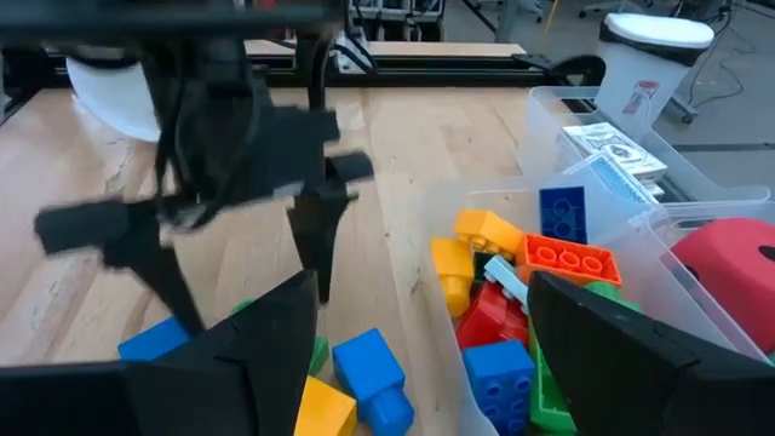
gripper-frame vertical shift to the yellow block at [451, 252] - Down 7.0 centimetres.
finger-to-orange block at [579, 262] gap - 20.4 centimetres.
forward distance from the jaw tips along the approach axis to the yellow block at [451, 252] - 17.0 centimetres.
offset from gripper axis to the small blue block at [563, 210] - Right 12.2 centimetres; down 4.3 centimetres.
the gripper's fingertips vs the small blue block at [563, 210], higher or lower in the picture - Lower.
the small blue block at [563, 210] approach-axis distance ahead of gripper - 18.8 centimetres.
